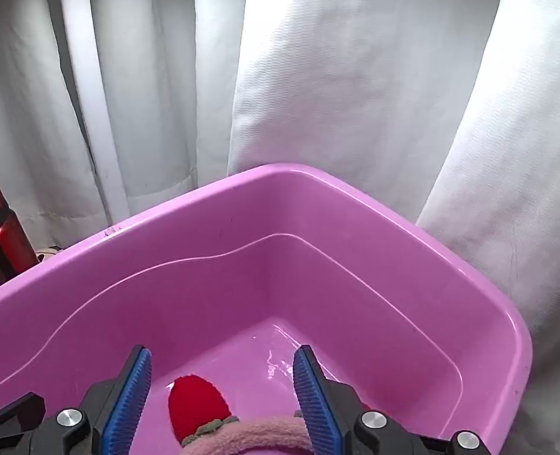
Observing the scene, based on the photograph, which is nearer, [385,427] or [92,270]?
[385,427]

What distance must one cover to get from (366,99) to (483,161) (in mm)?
104

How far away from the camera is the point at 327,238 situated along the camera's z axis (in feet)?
0.94

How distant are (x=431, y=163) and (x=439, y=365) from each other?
161 millimetres

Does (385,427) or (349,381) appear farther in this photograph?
(349,381)

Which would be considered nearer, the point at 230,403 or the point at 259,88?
the point at 259,88

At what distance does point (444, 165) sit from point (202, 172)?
12.08 inches

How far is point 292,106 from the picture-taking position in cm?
24.3

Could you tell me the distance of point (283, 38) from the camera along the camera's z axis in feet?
0.66

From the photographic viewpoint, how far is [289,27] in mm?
197

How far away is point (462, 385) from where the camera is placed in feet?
0.66

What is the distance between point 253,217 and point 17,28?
1.087ft

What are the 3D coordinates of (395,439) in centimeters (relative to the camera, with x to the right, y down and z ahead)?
(3.1, 4.9, 6.5)

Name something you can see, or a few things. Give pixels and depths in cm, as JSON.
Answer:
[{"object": "pink plastic tub", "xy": [329, 191], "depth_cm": 26.8}]

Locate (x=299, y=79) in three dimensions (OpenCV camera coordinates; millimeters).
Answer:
(18, -109, 227)

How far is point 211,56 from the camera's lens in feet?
1.04

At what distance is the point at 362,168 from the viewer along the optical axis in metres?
0.29

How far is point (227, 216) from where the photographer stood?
266 millimetres
